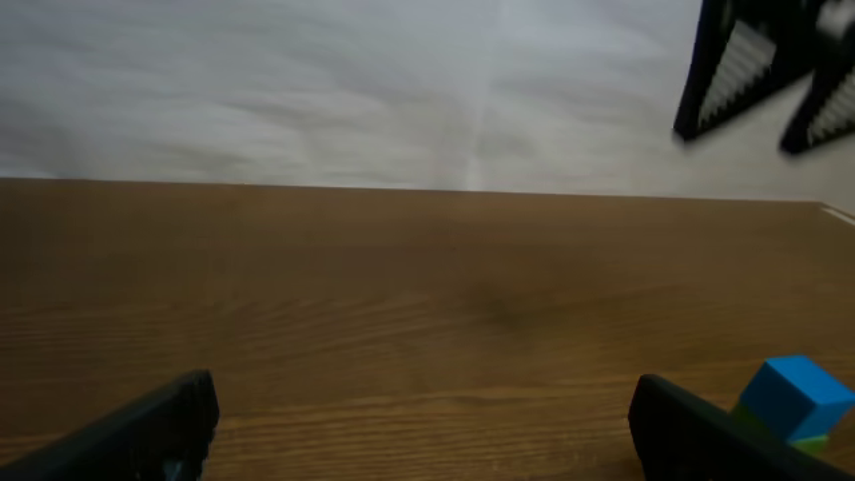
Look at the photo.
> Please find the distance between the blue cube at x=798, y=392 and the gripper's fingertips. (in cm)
Approximately 27.7 centimetres.
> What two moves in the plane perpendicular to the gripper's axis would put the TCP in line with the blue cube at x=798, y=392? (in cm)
21.5 centimetres right / 11.7 centimetres down.
